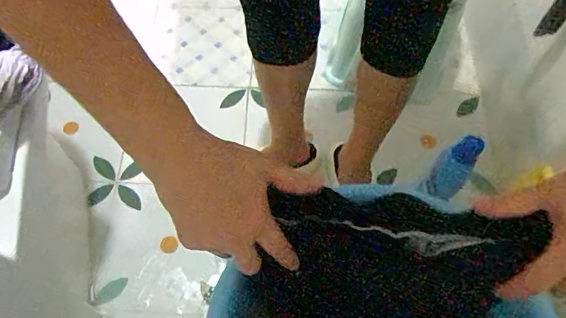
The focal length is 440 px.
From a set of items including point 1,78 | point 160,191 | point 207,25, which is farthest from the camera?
point 207,25

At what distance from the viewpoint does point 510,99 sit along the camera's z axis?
3.450 feet

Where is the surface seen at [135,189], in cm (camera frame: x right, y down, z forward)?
(-35.2, 7.4, 99.8)

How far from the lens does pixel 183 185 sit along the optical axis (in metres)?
0.372

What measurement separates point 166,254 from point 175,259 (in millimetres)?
24

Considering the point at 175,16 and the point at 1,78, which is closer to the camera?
the point at 1,78

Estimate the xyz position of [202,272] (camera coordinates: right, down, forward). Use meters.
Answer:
(-0.176, 0.247, 0.915)

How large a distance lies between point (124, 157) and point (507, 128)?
889 millimetres

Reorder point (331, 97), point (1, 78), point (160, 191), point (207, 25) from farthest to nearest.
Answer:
1. point (207, 25)
2. point (331, 97)
3. point (1, 78)
4. point (160, 191)

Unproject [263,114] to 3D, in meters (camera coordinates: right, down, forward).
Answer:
(-0.056, -0.111, 1.125)

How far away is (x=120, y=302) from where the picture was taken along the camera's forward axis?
0.868 m

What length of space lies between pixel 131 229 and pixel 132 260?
74 mm

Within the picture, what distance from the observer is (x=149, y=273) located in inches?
35.77

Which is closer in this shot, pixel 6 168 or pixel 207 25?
pixel 6 168

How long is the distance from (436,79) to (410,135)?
0.518 ft

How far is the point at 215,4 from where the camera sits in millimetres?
1335

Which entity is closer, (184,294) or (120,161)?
(184,294)

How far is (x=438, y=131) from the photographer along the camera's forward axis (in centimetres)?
120.5

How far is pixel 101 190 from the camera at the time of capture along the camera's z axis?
3.262 ft

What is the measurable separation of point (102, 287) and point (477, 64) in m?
1.064

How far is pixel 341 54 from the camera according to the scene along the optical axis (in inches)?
46.08

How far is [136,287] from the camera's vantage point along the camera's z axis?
0.891 m

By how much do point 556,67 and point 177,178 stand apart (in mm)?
847
